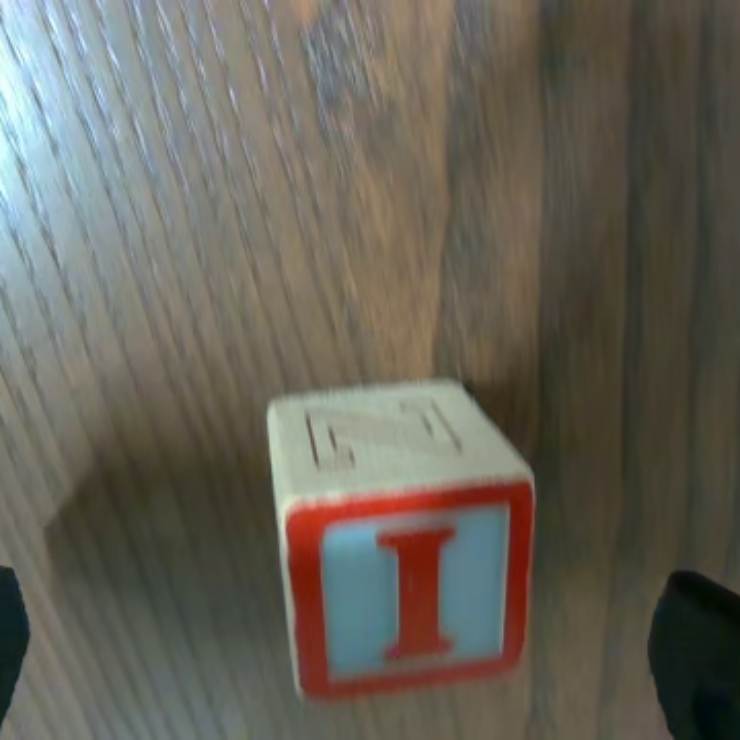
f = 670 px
Tell me the sideways distance I'd have to cover to line up with the block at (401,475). Answer in inches. Reply in plain English.
About 0.4 in right, I think.
